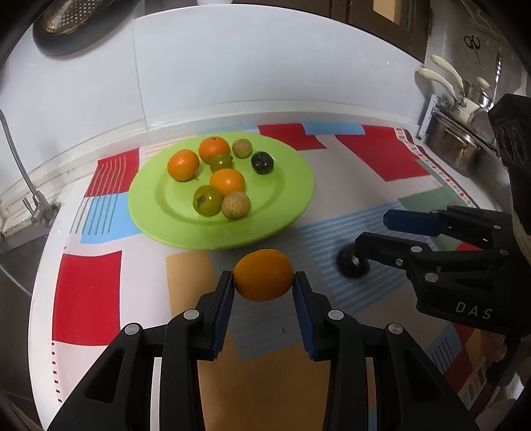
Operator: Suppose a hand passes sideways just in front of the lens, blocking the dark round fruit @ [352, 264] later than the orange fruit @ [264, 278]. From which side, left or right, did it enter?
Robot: Left
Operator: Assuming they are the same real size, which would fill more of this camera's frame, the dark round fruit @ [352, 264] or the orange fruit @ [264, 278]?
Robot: The orange fruit
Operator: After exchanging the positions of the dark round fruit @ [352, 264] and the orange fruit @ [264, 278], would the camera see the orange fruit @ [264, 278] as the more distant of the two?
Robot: Yes
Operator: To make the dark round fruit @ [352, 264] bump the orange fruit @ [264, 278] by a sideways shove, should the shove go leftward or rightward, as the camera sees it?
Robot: Leftward
